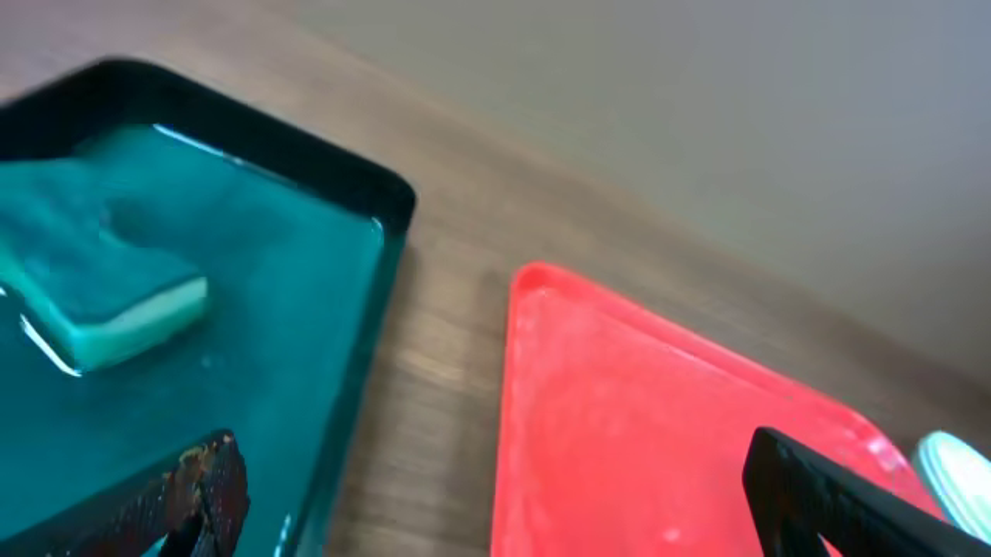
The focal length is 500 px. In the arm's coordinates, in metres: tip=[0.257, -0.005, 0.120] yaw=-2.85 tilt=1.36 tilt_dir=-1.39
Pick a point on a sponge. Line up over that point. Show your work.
Sponge: at (112, 293)
Spot straight below the gripper: below the picture
Offset right in the picture ≈ -0.114 m
Offset up in the picture ≈ 0.094 m
Picture right, in the arm's axes = (cos(yaw), sin(yaw)) = (cos(-2.85), sin(-2.85)) = (-0.958, -0.287)
Picture up, in the arm's axes = (-sin(yaw), cos(yaw)) = (0.287, -0.958)
Move = offset right × picture right + offset up × picture up = -0.114 × (-0.958, -0.287) + 0.094 × (0.287, -0.958) = (0.136, -0.057) m
Target = tip + move = (0.257, -0.005) + (0.136, -0.057) = (0.393, -0.062) m
Distance to move = √(0.136² + (-0.057)²) = 0.147 m
Already lined up (within 0.02 m)? 0.147 ≥ 0.02, so no
